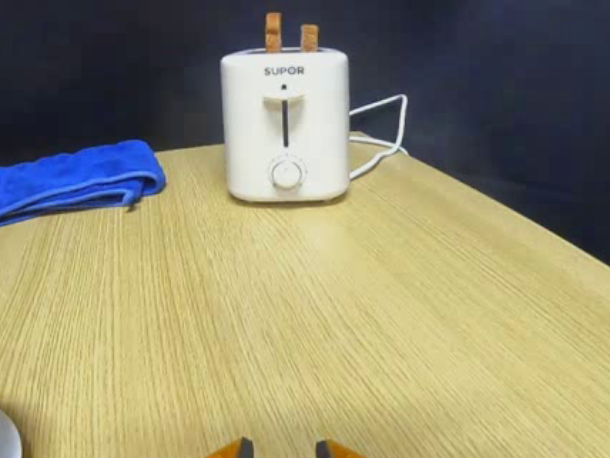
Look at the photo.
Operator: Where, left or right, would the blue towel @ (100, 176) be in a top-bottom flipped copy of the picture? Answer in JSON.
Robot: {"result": "left"}
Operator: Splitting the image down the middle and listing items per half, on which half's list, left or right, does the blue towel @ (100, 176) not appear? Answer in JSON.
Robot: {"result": "right"}
